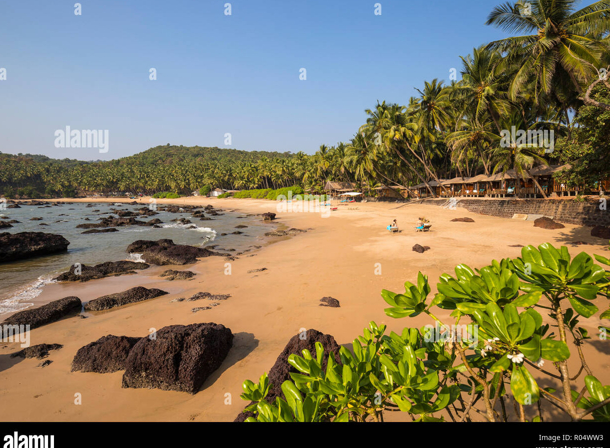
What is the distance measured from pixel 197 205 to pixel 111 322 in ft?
228

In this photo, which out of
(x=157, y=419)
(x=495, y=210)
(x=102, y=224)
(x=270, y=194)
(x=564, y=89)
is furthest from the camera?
(x=270, y=194)

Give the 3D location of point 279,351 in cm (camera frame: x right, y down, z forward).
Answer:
(-59, 303, 664)

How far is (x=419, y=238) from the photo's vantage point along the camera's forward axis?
60.3ft

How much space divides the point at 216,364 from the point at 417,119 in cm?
3946

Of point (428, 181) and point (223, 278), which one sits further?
point (428, 181)

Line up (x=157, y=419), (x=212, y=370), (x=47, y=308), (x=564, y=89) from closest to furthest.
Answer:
(x=157, y=419)
(x=212, y=370)
(x=47, y=308)
(x=564, y=89)

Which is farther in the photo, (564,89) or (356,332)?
(564,89)

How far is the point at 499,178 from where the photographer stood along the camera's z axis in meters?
28.8

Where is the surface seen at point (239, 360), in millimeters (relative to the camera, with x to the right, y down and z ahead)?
(-1498, 3117, 6393)

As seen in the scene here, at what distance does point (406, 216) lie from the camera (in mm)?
29612

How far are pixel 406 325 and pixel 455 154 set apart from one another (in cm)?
2959

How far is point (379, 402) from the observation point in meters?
1.53

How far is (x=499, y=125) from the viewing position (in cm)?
2766

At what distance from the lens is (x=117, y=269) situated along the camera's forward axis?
1500 centimetres

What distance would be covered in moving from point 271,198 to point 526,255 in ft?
234

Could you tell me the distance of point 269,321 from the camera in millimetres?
8153

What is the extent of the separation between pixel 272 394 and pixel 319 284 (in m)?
6.69

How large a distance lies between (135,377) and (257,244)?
16250mm

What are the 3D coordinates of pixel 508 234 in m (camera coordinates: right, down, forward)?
(12.47, 0.65, 17.35)

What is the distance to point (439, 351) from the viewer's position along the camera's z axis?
1819mm

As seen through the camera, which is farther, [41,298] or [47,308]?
[41,298]

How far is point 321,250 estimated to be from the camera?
677 inches
